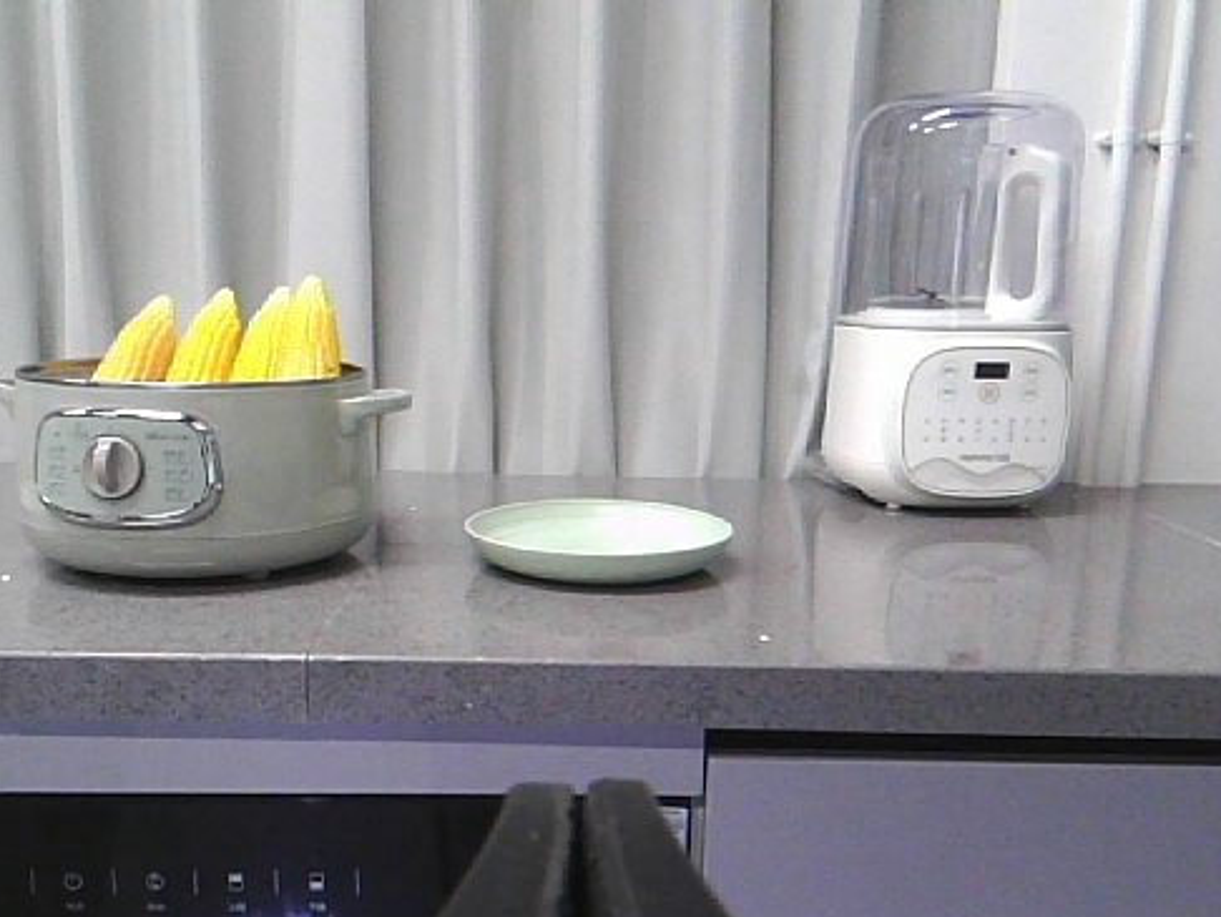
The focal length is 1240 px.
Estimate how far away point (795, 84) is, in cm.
123.5
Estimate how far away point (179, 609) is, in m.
0.783
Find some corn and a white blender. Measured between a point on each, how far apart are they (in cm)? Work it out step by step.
Corn: at (234, 335), depth: about 97.0 cm
White blender: at (958, 312), depth: about 112.8 cm
Offset across the image: about 61.0 cm
Depth offset = 112.8 - 97.0 = 15.8 cm
Distance = sqrt(offset across the image^2 + depth offset^2) = sqrt(61.0^2 + 15.8^2) = 63.0 cm
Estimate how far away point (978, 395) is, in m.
1.094
